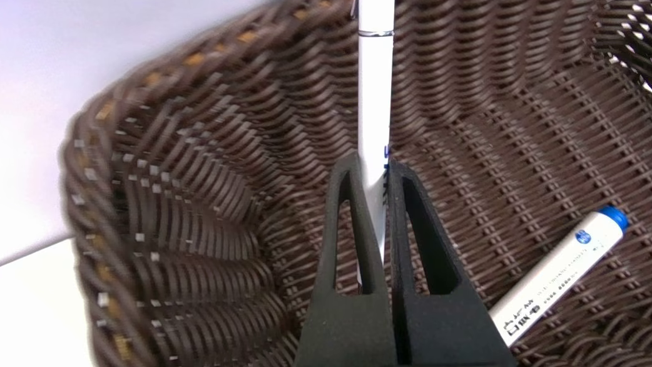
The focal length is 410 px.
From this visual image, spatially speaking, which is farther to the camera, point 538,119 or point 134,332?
point 538,119

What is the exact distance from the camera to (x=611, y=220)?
0.179m

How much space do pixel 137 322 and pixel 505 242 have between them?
0.167 meters

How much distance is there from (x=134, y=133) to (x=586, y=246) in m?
0.193

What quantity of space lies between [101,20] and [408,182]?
109mm

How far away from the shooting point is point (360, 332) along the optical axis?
0.077 metres

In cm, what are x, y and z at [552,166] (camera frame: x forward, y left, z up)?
(21.0, -12.1, 0.9)

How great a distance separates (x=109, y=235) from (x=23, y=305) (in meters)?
0.158

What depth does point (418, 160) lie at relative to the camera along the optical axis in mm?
222

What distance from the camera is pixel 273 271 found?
0.209m

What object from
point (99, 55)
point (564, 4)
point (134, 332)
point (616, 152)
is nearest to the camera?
point (134, 332)

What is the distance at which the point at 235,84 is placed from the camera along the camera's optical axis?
0.502 feet

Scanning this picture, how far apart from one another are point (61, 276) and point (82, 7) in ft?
0.566

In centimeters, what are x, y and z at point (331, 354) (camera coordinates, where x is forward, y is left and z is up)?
(7.3, -0.1, -3.1)

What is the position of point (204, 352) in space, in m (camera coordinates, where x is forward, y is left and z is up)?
(0.134, 0.040, -0.056)

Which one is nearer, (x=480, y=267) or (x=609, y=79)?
(x=480, y=267)

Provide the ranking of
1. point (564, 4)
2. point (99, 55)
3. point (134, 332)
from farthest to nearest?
point (564, 4) → point (99, 55) → point (134, 332)

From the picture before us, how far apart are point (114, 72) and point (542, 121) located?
21.0 cm

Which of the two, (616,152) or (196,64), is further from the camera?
(616,152)

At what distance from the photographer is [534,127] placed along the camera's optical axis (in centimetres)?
21.9

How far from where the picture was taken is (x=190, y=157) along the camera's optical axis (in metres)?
0.166

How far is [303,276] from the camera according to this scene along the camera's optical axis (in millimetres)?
207

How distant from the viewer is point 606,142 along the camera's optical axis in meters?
0.210
